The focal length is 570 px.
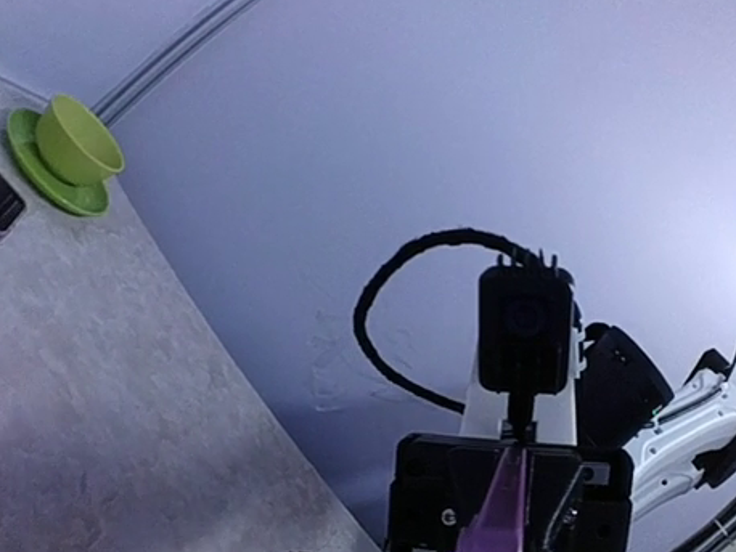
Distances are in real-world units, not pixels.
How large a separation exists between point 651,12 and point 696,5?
8.1cm

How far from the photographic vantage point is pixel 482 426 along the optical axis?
0.23 metres

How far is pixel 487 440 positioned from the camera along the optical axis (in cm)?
21.5

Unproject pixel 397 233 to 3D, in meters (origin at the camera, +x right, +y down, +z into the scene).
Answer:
(0.038, -0.055, 0.735)

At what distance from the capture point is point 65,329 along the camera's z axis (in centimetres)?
39.4

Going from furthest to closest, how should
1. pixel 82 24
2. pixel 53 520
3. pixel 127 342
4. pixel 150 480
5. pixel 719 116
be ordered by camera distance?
1. pixel 719 116
2. pixel 82 24
3. pixel 127 342
4. pixel 150 480
5. pixel 53 520

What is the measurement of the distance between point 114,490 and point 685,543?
2.357 feet

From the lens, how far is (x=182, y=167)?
772 millimetres

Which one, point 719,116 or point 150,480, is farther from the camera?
point 719,116

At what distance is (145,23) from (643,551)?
994 mm

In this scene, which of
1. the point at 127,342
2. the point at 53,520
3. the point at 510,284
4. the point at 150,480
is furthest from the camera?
the point at 127,342

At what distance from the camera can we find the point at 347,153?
739 millimetres

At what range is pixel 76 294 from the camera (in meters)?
0.44

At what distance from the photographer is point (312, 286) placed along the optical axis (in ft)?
2.42

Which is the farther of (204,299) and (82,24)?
(204,299)

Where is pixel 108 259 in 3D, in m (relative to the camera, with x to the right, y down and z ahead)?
(-0.264, -0.018, 0.538)

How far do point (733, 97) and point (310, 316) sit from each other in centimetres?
67.4

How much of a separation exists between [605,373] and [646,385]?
2.5 cm

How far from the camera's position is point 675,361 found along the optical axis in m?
0.67

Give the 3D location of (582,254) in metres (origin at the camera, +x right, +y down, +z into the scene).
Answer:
(0.273, -0.029, 0.691)

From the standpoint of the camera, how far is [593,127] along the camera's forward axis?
2.284ft

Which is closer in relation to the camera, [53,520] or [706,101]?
[53,520]

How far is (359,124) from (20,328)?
51.5cm
